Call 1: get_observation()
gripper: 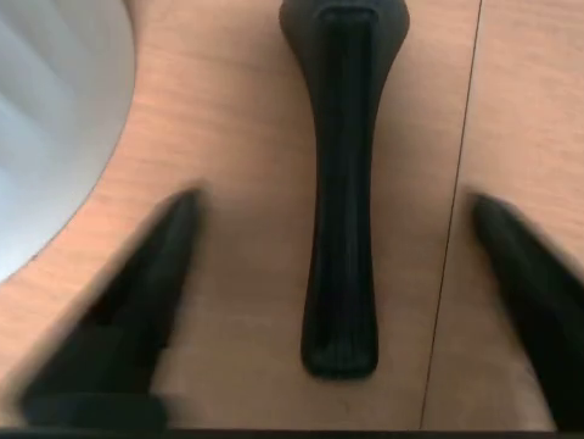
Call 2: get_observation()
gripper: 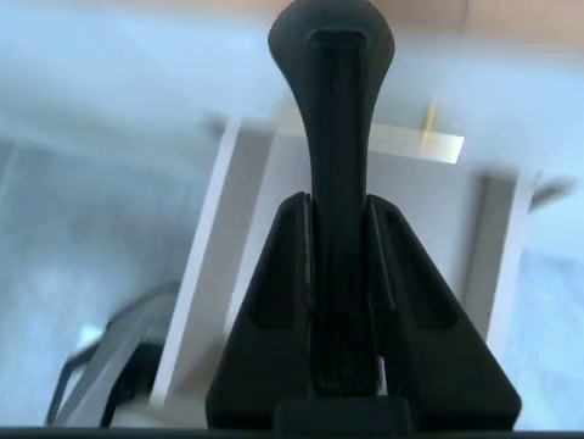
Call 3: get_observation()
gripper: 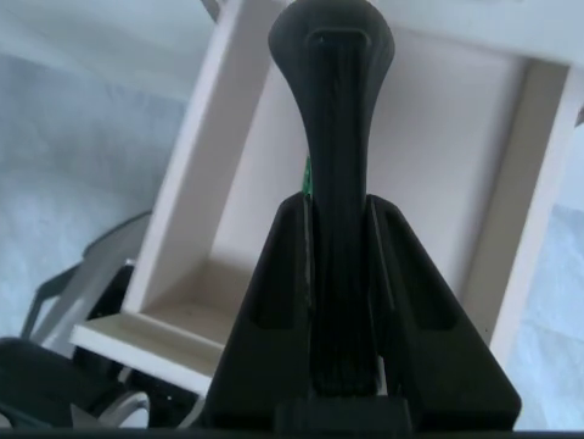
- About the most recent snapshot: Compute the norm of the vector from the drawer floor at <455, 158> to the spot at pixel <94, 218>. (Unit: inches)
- The segment joining the drawer floor at <455, 158> and the spot at pixel <94, 218> has a length of 34.6 inches.
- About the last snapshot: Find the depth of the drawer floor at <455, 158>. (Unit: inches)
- The range from the camera to the drawer floor at <455, 158> is 20.0 inches.
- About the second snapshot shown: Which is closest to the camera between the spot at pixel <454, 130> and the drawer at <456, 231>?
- In the comparison between the spot at pixel <454, 130> and the drawer at <456, 231>, the closer to the camera is the spot at pixel <454, 130>.
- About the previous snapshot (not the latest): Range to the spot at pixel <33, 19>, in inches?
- From the lens, the spot at pixel <33, 19> is about 11.2 inches away.
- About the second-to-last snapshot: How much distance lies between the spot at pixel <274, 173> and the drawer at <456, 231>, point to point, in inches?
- The straight-line distance between the spot at pixel <274, 173> and the drawer at <456, 231> is 11.1 inches.
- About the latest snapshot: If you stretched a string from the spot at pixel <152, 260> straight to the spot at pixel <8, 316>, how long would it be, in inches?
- The Euclidean distance from the spot at pixel <152, 260> to the spot at pixel <8, 316> measures 35.5 inches.
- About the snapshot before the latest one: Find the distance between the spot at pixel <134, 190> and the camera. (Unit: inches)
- The distance between the lens and the spot at pixel <134, 190> is 43.4 inches.
